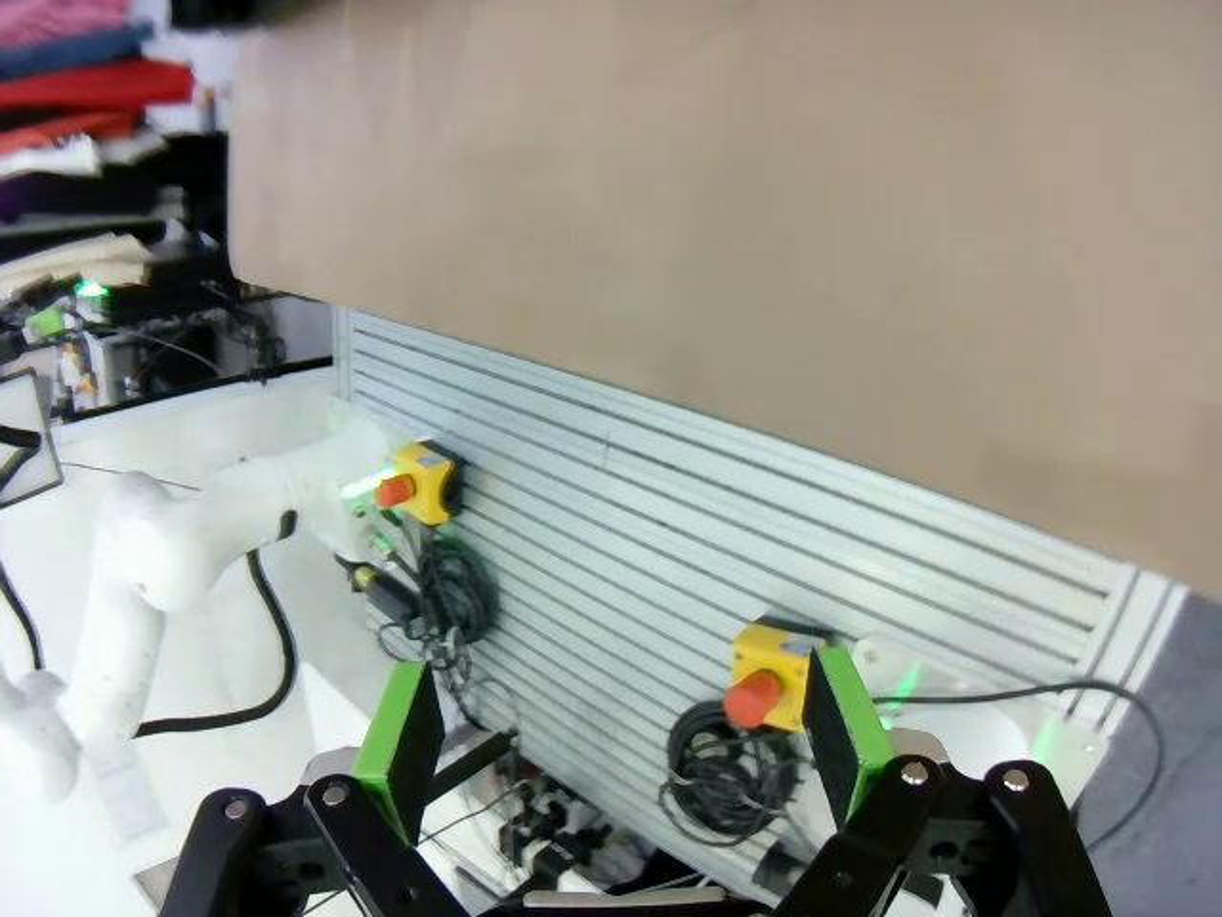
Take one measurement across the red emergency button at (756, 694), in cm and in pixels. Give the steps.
Real size ≈ 5.2 cm
Endpoints: (731, 720), (776, 676)
Size in the image = √((776 − 731)² + (720 − 676)²) = 63 px
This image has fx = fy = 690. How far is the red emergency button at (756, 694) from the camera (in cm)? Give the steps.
Distance = focal length × real size ÷ size in the image = 690 × 5.2 ÷ 63 = 57.0 cm
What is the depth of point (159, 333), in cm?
272.9
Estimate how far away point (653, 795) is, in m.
0.79
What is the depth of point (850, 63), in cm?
31.4
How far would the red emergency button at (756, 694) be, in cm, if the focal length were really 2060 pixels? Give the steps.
Distance = focal length × real size ÷ size in the image = 2060 × 5.2 ÷ 63 = 170.0 cm
